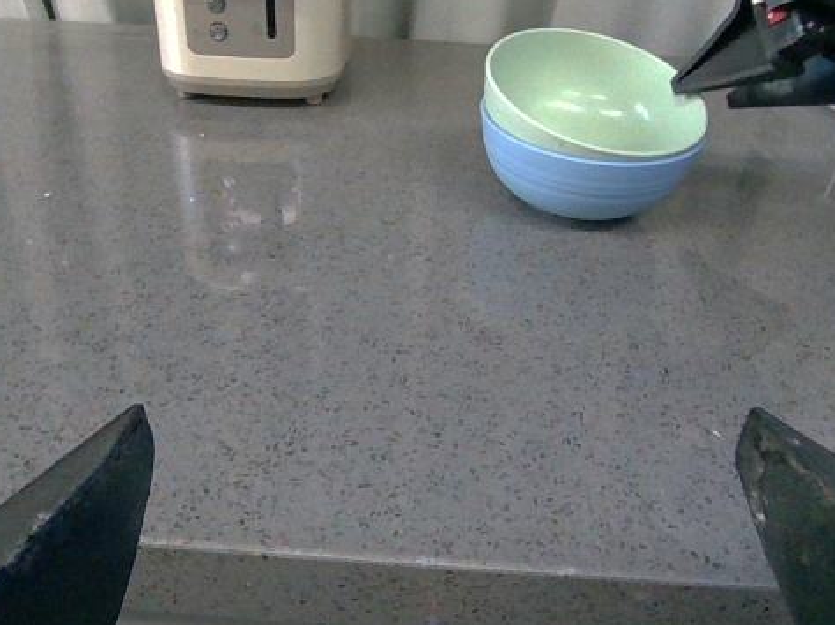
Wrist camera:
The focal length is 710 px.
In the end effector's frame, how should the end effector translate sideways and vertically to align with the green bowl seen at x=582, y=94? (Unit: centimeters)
right 13.4, then down 5.7

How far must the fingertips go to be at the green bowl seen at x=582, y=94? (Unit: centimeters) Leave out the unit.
42.9

